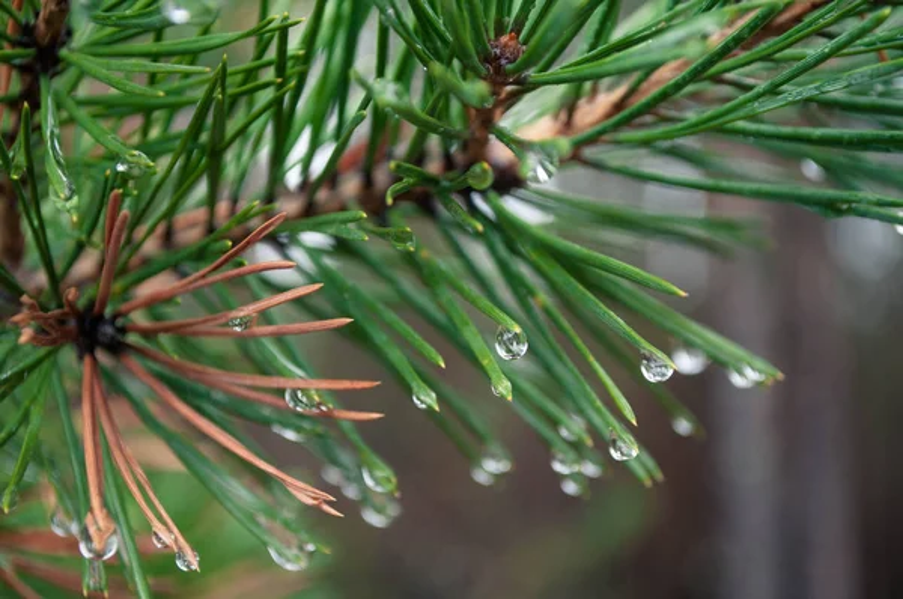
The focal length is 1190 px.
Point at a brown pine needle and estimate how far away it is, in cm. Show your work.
Pixel: (250, 378)
Opposite edges: (130, 348), (377, 384)
Size in pixels = √((377 − 130)² + (384 − 348)²) = 250 px
Actual size ≈ 3.0 cm
Depth = focal length × actual size ÷ size in pixels = 1190 × 3.0 ÷ 250 = 14.3 cm
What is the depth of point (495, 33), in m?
0.132
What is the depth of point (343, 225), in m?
0.137
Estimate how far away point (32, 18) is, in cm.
14.2
